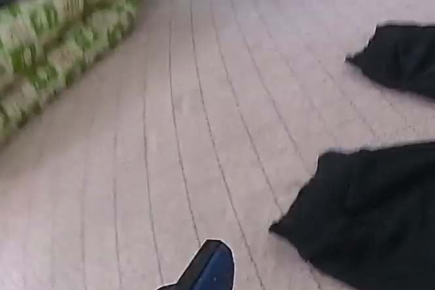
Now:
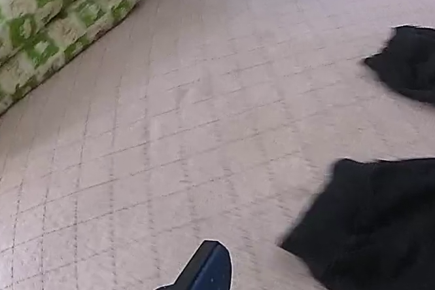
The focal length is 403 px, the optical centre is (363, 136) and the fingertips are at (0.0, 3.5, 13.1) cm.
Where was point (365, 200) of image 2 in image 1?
[353, 186]
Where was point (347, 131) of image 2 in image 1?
[336, 125]
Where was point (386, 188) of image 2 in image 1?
[372, 174]
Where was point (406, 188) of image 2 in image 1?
[392, 173]
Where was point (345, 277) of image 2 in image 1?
[335, 259]
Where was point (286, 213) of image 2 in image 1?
[279, 205]
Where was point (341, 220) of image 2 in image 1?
[330, 206]
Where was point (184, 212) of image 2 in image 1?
[183, 212]
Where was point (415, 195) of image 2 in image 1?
[401, 178]
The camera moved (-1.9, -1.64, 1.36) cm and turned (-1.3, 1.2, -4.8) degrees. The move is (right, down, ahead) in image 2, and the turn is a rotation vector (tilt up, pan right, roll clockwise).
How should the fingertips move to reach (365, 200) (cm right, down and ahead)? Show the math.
Match in image 1: (353, 186)
Lens distortion: small
Without the rotation = (353, 186) rotated by (1.3, -1.2, 4.8) degrees = (341, 175)
Disparity in y = 175 - 200 = -25 px
Pixels from centre = 175 - 136 = 39 px
Depth = (focal length × move down - pixels from centre × move ahead) / disparity = (403 × (-1.64) - 39 × 1.36) / (-25) = (-660.92 - 53.04) / (-25) = -713.96 / (-25) = 28.6 cm
Right of the camera = (x - centre x) × depth / focal length = (365 - 363) × 28.6 / 403 = 0.1 cm
Down from the camera = (y - centre y) × depth / focal length = (200 - 136) × 28.6 / 403 = 4.5 cm
From the fingertips = (right, down, depth) - fingertips = (0.1, 4.5, 28.6) - (0.0, 3.5, 13.1) = (0.1, 1.0, 15.5) cm
Between the fingers? no
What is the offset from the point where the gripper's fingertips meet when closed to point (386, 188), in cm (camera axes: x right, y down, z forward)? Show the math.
Match in image 1: (372, 174)
Lens distortion: small
Without the rotation = (372, 174) rotated by (1.3, -1.2, 4.8) degrees = (361, 165)
Disparity in x = 361 - 386 = -25 px
Pixels from centre = 361 - 363 = -2 px
Depth = (focal length × move right - pixels from centre × move ahead) / disparity = (403 × (-1.9) - (-2) × 1.36) / (-25) = (-765.7 - (-2.72)) / (-25) = -762.98 / (-25) = 30.5 cm
Right of the camera = (x - centre x) × depth / focal length = (386 - 363) × 30.5 / 403 = 1.7 cm
Down from the camera = (y - centre y) × depth / focal length = (188 - 136) × 30.5 / 403 = 3.9 cm
From the fingertips = (right, down, depth) - fingertips = (1.7, 3.9, 30.5) - (0.0, 3.5, 13.1) = (1.7, 0.4, 17.4) cm
Between the fingers? no
